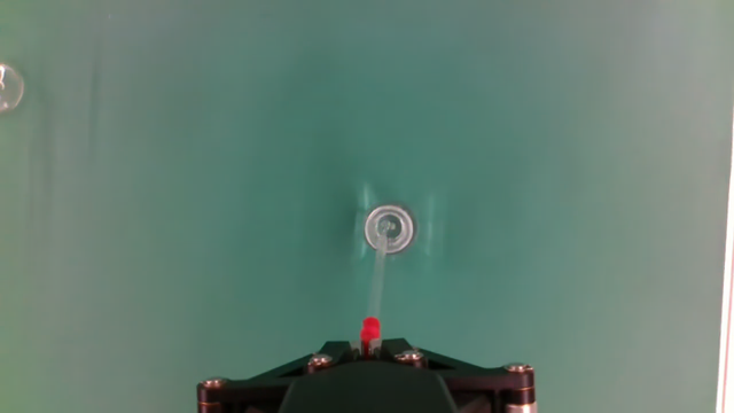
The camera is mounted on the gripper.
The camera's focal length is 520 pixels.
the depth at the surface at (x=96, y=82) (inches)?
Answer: Approx. 19.0 in.
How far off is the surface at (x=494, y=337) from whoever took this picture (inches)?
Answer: Approx. 18.4 in.
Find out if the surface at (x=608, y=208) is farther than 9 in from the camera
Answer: Yes.
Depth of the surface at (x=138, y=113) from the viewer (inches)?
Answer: Approx. 18.9 in.
